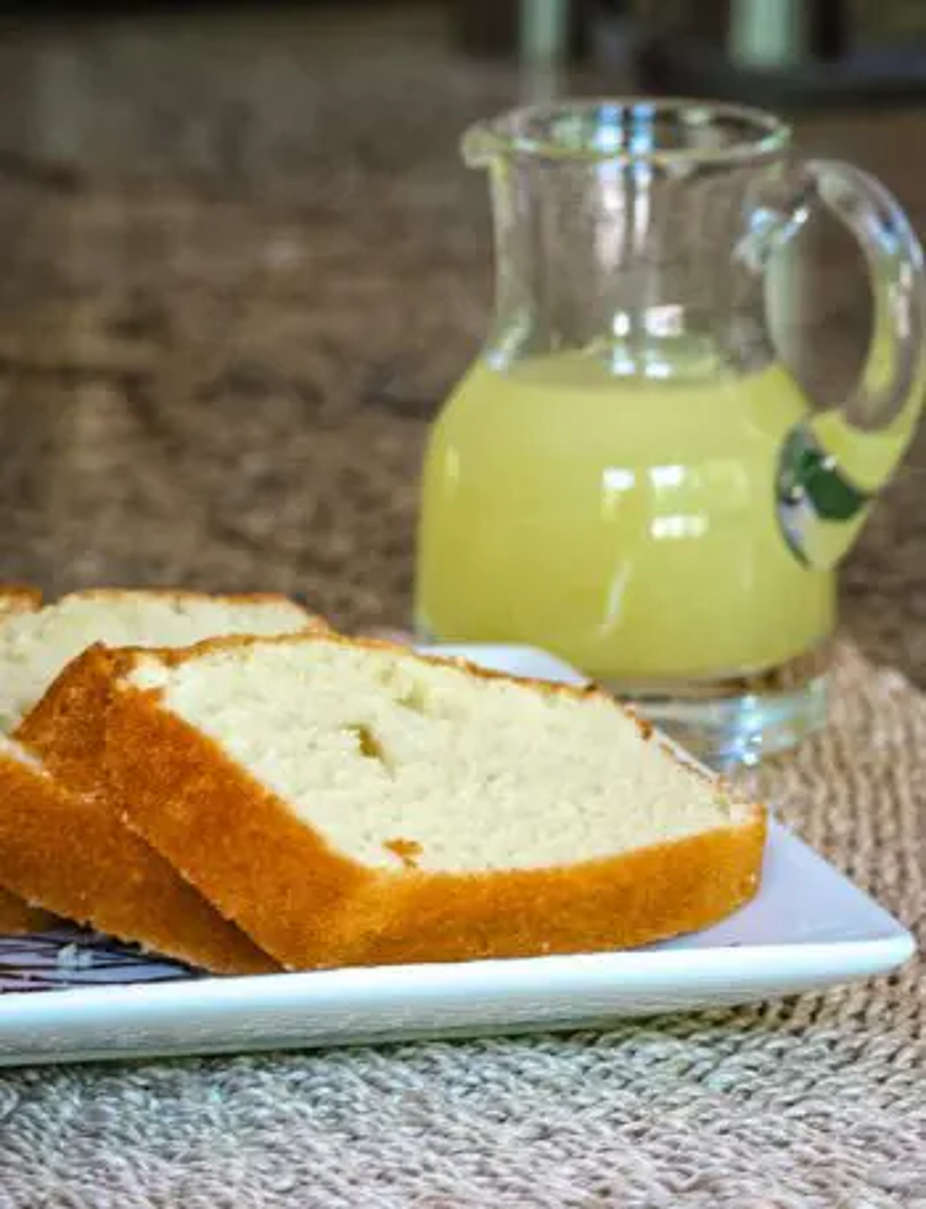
What is the maximum extent of the yellow liquid?
=> 7.6 cm
